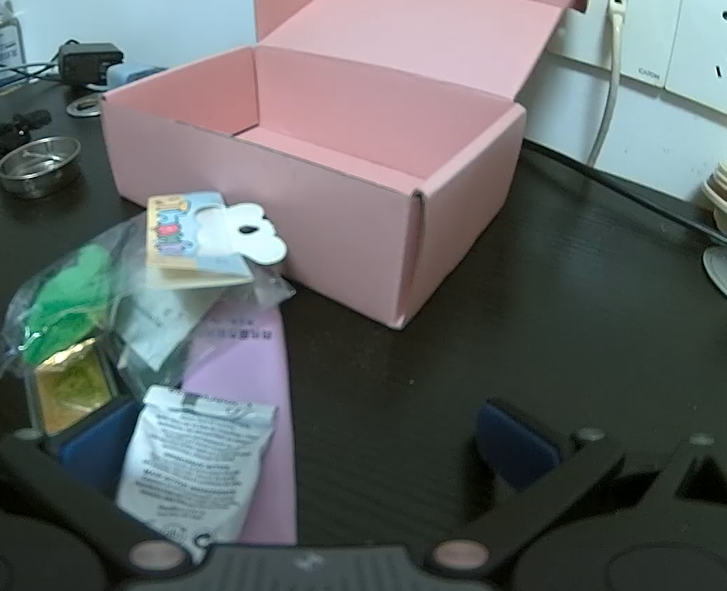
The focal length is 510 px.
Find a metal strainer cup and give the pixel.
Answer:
(38, 163)

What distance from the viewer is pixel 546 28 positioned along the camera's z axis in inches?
10.36

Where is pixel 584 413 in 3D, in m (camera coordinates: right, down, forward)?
(0.080, 0.042, 0.170)

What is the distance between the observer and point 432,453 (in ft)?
0.508

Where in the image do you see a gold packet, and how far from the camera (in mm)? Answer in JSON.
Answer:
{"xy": [70, 385], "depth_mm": 154}

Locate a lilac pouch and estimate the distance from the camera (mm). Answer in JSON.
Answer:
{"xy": [242, 356], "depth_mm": 160}

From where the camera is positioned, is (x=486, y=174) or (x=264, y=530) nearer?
(x=264, y=530)

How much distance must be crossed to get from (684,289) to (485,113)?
0.139 meters

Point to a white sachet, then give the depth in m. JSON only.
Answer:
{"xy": [199, 462], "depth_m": 0.129}

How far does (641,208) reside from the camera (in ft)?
0.968

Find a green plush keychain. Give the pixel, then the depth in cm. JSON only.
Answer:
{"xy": [64, 295], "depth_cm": 15.0}

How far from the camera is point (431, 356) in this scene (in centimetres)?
18.7

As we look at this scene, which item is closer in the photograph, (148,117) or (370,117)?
(148,117)

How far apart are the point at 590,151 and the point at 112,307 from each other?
1.027 ft

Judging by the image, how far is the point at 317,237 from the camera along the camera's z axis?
190mm

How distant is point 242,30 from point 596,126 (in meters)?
0.307

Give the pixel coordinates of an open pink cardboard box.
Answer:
[324, 168]

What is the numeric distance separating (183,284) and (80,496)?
0.093 meters

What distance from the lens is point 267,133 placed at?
322 millimetres

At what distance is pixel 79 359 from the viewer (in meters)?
0.161

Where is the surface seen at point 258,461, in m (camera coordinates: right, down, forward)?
(-0.028, 0.046, 0.134)

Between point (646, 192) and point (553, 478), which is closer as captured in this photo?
point (553, 478)

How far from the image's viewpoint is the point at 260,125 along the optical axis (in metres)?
0.326
